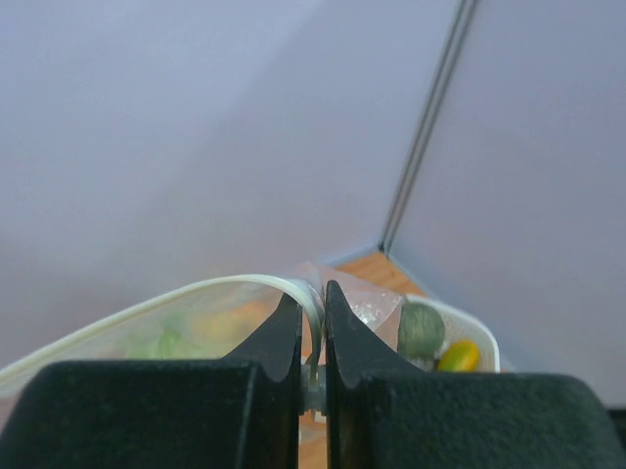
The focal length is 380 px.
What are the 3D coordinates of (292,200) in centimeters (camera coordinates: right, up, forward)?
(-5.5, 7.6, 79.5)

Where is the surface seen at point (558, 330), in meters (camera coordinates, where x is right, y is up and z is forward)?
(0.482, -0.188, 0.760)

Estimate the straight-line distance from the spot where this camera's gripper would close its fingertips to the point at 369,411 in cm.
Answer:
11.6

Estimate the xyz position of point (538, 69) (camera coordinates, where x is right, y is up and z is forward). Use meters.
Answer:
(0.386, 0.296, 0.665)

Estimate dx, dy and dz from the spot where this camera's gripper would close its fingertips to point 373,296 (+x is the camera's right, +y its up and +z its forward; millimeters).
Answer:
(121, -112, 705)

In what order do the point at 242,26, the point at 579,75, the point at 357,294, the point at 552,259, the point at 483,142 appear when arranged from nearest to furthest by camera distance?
the point at 242,26 < the point at 579,75 < the point at 552,259 < the point at 483,142 < the point at 357,294

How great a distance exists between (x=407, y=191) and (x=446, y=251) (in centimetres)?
18.1

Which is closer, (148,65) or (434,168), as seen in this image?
(148,65)

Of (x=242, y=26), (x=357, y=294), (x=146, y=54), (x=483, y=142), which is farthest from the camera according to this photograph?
(x=357, y=294)

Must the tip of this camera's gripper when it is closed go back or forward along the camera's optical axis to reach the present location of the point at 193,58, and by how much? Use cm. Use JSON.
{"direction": "forward", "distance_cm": 36.4}

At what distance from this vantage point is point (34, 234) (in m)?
0.537

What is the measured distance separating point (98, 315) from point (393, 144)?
69.9cm

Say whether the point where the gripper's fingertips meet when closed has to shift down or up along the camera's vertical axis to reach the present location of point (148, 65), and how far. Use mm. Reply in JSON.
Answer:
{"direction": "up", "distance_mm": 242}

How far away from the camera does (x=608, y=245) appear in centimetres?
65.2

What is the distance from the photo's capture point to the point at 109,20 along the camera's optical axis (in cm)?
43.4

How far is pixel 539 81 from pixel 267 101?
1.574 ft

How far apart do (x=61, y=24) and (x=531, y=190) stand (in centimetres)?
77.5

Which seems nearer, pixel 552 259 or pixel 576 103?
pixel 576 103

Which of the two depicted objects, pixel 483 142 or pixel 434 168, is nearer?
pixel 483 142

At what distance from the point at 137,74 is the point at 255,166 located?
0.811ft

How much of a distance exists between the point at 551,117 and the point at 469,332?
44.5 centimetres

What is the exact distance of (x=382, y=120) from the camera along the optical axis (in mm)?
804

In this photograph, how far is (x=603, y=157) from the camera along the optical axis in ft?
2.045

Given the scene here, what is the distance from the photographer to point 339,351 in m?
0.080

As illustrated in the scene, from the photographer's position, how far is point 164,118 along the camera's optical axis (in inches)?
21.36

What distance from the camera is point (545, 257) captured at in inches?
29.31

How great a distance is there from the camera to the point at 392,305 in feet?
2.570
